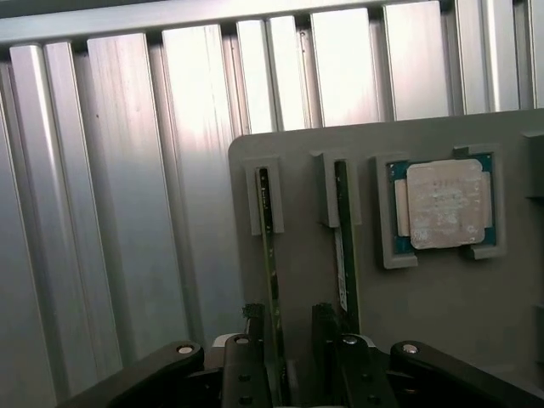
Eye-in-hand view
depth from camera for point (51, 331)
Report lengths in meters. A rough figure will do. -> About 0.19 meters from the camera.
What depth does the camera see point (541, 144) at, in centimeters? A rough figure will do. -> About 17 centimeters.
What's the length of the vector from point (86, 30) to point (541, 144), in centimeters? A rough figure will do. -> Somewhere around 25 centimeters.
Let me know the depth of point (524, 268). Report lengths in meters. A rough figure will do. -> About 0.18 meters.
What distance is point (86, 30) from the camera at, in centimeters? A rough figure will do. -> Roughly 18 centimeters from the viewpoint.
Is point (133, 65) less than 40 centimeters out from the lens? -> yep
